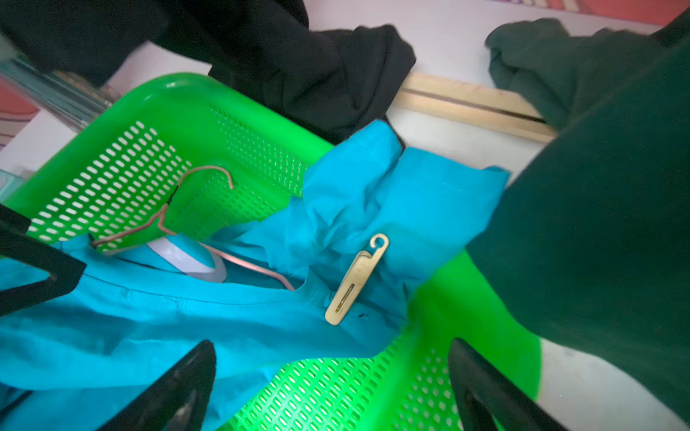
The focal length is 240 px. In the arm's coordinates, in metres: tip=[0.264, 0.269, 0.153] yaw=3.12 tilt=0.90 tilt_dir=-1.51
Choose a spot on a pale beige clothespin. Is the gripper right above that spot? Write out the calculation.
Pale beige clothespin: at (356, 280)
Going straight down, the gripper lands at: (346, 343)
Gap right in the picture ~ 0.008 m
Gap up in the picture ~ 0.040 m
Picture right, in the arm's axes = (cos(yaw), sin(yaw)) = (cos(3.12), sin(3.12)) = (-1.000, 0.022)
Picture up, in the arm's axes = (-sin(yaw), cos(yaw)) = (-0.022, -1.000)
Move = gap right * picture right + gap up * picture up = 0.008 * (-1.000, 0.022) + 0.040 * (-0.022, -1.000) = (-0.009, -0.040) m
New position = tip + move = (0.264, 0.269) + (-0.009, -0.040) = (0.255, 0.229) m
Distance to move = sqrt((-0.009)**2 + (-0.040)**2) = 0.041 m
Lined up (within 0.02 m)? 0.041 >= 0.02, so no
